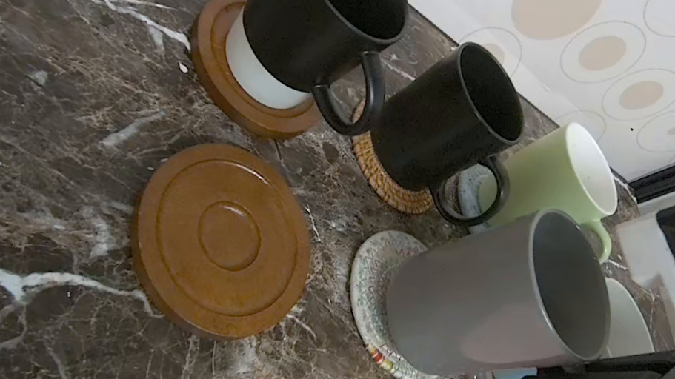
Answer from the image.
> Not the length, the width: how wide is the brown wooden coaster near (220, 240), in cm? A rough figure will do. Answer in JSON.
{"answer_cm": 11}
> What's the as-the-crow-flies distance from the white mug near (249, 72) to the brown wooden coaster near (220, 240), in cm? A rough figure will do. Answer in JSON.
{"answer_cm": 11}
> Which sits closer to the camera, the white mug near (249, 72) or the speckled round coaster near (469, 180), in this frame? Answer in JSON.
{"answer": "white mug"}
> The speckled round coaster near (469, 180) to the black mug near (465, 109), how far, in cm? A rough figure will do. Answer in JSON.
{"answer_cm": 15}
